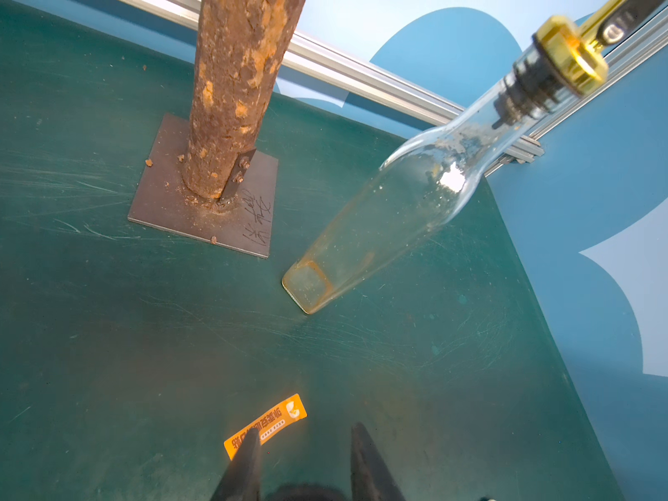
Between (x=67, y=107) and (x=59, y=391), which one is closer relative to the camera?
(x=59, y=391)

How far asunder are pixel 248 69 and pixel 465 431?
0.43m

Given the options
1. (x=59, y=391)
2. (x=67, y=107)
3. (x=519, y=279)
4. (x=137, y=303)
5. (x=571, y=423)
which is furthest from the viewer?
(x=519, y=279)

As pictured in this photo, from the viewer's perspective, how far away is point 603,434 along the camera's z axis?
0.51 metres

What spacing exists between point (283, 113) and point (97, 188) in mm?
263

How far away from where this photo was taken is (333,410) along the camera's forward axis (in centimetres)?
27.7

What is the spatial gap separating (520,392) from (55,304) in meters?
0.58

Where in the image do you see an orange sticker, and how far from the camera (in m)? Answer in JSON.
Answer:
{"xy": [272, 423], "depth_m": 0.242}

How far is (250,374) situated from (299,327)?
0.07 m

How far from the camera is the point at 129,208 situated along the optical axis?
0.25 metres

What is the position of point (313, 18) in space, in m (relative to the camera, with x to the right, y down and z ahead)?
(-0.031, -0.287, 0.396)

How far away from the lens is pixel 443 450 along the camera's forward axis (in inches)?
12.89

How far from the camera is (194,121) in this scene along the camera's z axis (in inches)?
8.94

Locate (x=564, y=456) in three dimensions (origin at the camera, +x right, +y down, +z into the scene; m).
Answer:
(0.343, 0.290, 0.438)

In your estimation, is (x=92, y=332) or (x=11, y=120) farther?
(x=11, y=120)

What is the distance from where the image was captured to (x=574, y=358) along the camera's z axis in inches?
22.09

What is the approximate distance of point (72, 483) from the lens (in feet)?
0.53

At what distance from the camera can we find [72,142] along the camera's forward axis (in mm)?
250
